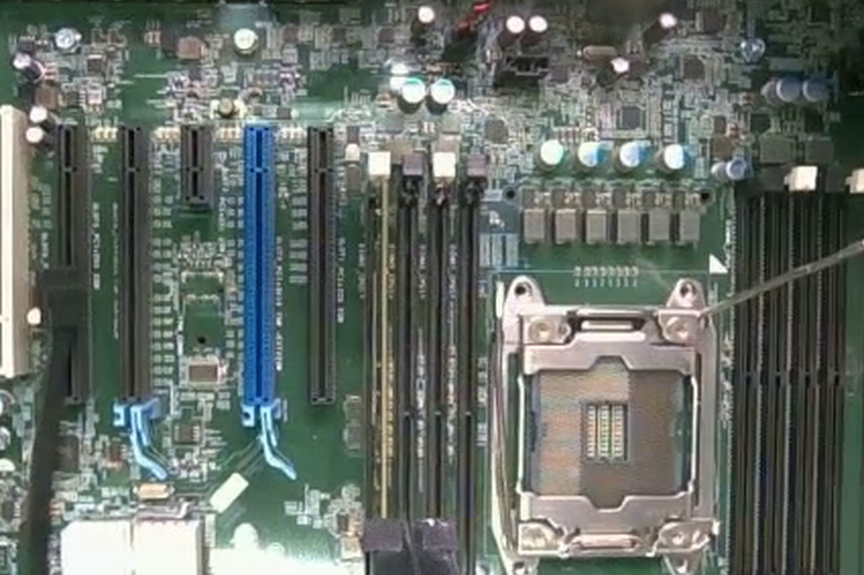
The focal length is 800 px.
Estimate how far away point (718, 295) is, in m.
0.273
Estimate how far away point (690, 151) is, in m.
0.270
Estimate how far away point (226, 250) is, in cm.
26.8
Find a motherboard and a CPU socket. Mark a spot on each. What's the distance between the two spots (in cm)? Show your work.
Motherboard: pixel (391, 254), depth ≈ 26.7 cm
CPU socket: pixel (602, 393), depth ≈ 26.9 cm
Offset in the image plane ≈ 8.5 cm
Depth offset = 26.9 - 26.7 = 0.2 cm
Straight-line distance = √(offset in the image plane² + depth offset²) = √(8.5² + 0.2²) = 8.5 cm
